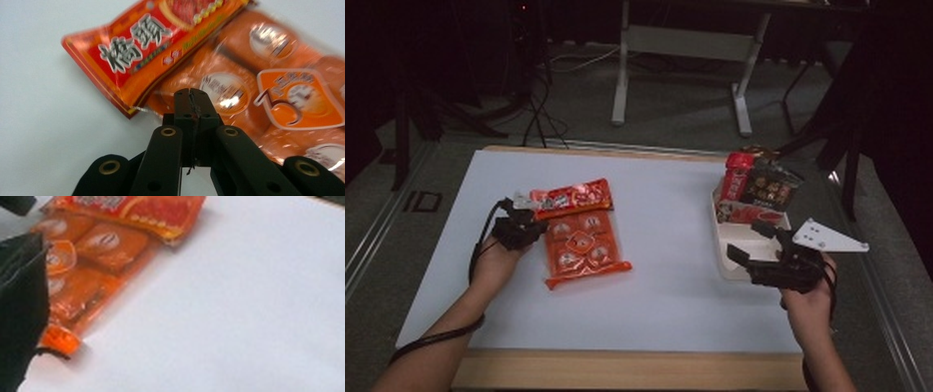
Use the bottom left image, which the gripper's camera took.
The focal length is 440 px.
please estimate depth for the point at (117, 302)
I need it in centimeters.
39.1 cm
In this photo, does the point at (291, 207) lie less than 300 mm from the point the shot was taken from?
no
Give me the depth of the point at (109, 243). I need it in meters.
0.422 m
